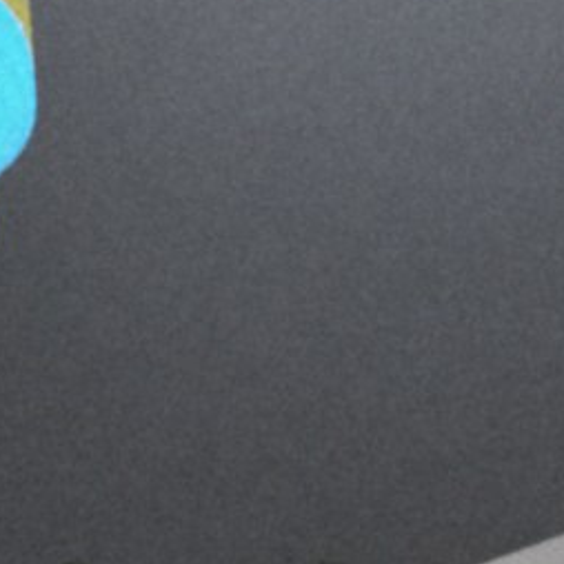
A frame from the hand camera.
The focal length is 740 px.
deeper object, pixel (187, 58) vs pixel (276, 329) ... pixel (276, 329)
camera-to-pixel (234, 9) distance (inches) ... 10.7
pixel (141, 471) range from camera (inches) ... 18.8
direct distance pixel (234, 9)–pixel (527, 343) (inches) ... 11.3
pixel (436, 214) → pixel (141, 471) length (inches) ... 9.8
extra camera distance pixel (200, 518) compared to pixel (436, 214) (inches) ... 7.0
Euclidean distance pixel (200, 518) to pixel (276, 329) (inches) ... 8.6
